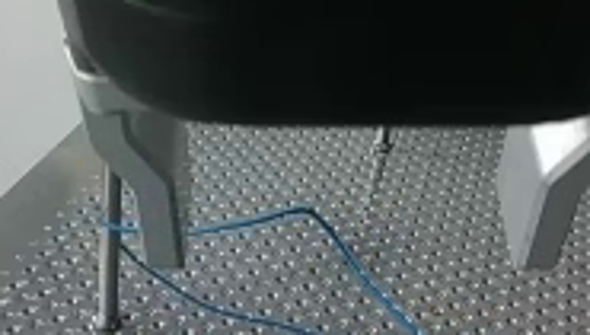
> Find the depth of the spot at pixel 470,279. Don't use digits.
seventy centimetres
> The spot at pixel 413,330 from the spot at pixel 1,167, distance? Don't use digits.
one hundred thirty-one centimetres
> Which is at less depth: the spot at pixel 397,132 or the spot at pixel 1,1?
the spot at pixel 397,132
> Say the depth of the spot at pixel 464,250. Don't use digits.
seventy-four centimetres
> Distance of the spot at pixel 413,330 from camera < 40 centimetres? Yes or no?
no
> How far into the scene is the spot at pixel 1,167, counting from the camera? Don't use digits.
one hundred seventy-nine centimetres
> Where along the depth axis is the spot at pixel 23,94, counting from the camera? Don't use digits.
one hundred seventy centimetres
